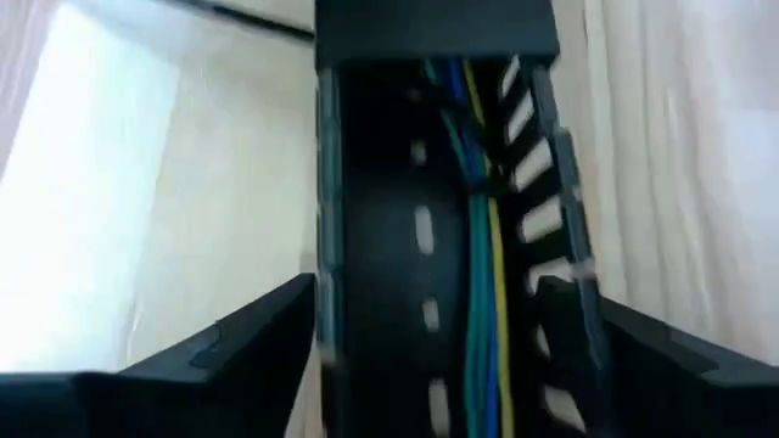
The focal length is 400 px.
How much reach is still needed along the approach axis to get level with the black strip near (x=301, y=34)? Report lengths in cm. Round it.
Still 6 cm.
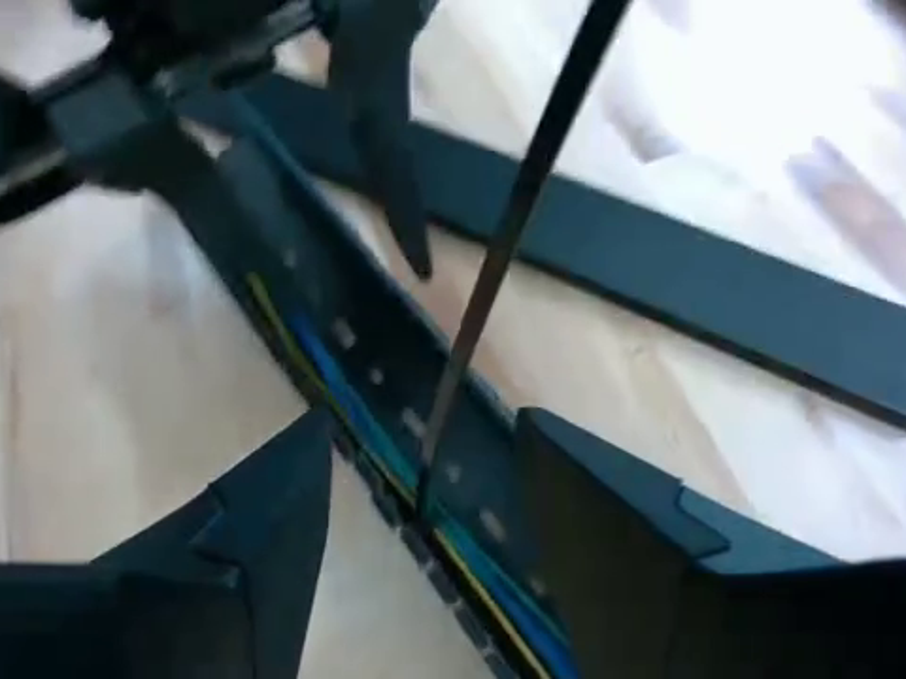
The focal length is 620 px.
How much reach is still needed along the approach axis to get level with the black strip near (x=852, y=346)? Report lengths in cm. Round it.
Still 13 cm.
